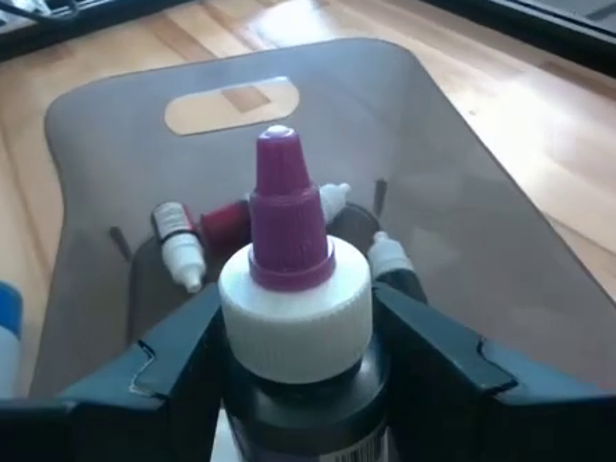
nearest pick (point (566, 31), the smoky translucent tub near (473, 247)) = smoky translucent tub near (473, 247)
nearest pick (point (420, 443), point (228, 89)) = point (420, 443)
nearest pick (point (42, 148), point (295, 227)) = point (295, 227)
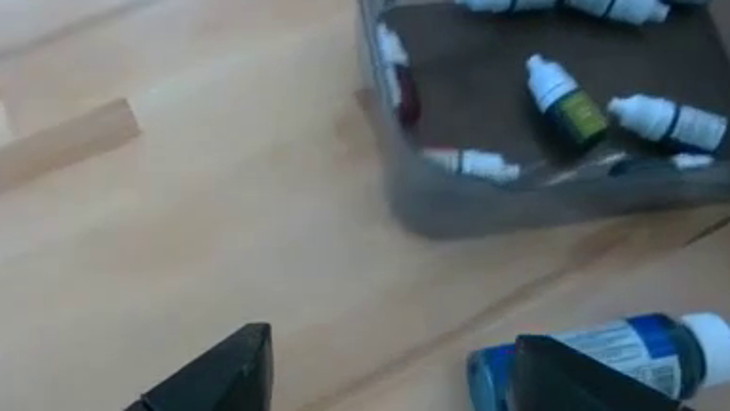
nearest pick (point (191, 379), point (660, 160)) = point (191, 379)
nearest pick (point (654, 191), point (691, 56)) = point (654, 191)
nearest pick (point (240, 4), point (497, 284)) = point (497, 284)
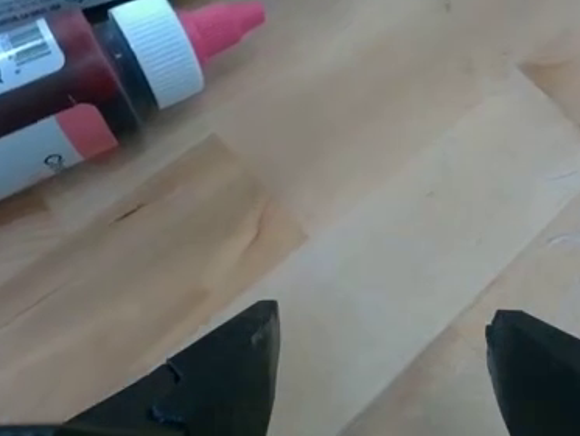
nearest pick (the red cap near (220, 25), point (506, 377)) = point (506, 377)
